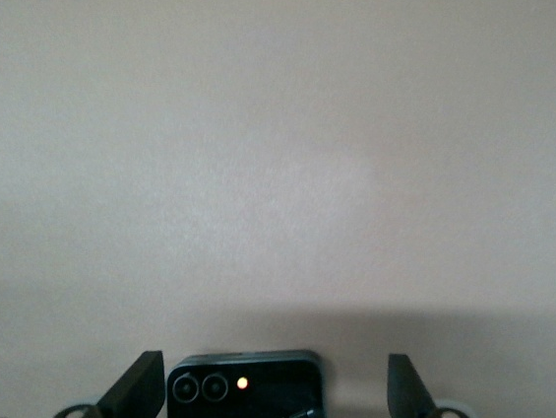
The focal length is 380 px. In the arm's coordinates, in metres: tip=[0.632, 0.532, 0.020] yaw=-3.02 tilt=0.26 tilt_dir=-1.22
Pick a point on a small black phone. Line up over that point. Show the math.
Small black phone: pixel (245, 406)
Spot straight below the gripper: (281, 358)
Error right in the image ≈ -0.017 m
Error up in the image ≈ -0.020 m
Image right, in the arm's axes = (cos(yaw), sin(yaw)) = (cos(-3.02), sin(-3.02)) = (-0.993, -0.121)
Image up, in the arm's axes = (-sin(yaw), cos(yaw)) = (0.121, -0.993)
Move = error right * image right + error up * image up = -0.017 * (-0.993, -0.121) + (-0.020) * (0.121, -0.993) = (0.014, 0.022) m
Target = tip + move = (0.632, 0.532) + (0.014, 0.022) = (0.646, 0.554) m
Length of the move = sqrt(0.014^2 + 0.022^2) = 0.026 m
Lined up before the move (within 0.02 m)? 0.026 >= 0.02, so no
